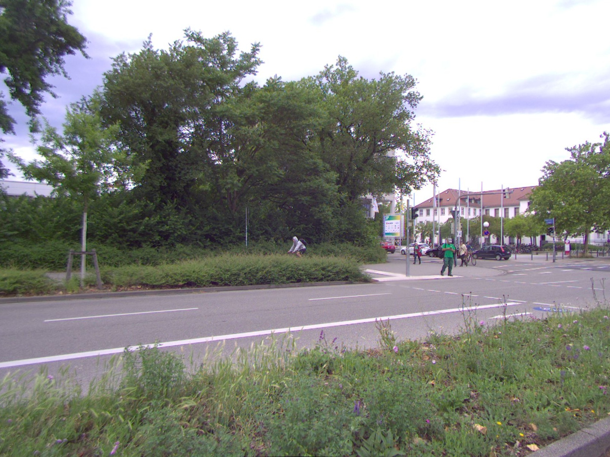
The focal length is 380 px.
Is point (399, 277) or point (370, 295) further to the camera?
point (399, 277)

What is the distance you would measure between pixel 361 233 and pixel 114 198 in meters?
15.2

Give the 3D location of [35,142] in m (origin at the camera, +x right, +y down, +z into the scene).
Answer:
(-7.22, -2.20, 9.98)

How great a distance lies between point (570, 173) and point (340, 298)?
1602 inches

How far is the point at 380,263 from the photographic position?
72.8 ft

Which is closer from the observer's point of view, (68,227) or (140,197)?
(68,227)

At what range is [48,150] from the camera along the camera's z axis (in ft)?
34.1

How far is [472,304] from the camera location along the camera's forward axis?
877 centimetres

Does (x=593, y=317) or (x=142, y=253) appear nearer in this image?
(x=593, y=317)

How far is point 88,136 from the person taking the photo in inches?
402

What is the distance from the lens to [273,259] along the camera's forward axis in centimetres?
1384

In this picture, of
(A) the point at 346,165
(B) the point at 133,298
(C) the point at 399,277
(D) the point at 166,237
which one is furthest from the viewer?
(A) the point at 346,165

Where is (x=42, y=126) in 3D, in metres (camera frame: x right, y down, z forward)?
(-7.35, -2.75, 10.44)

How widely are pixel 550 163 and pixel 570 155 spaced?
2.25m

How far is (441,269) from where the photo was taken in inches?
734

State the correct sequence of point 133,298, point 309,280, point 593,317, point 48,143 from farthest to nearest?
point 309,280, point 48,143, point 133,298, point 593,317

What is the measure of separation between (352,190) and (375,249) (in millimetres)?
9604

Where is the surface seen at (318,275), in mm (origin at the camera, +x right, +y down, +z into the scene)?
(512, 1745, 14548)

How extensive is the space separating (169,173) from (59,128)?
33.2 ft

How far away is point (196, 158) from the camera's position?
59.3ft

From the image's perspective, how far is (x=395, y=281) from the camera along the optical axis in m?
14.3

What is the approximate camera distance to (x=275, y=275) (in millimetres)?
13357

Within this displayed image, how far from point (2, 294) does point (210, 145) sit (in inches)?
557
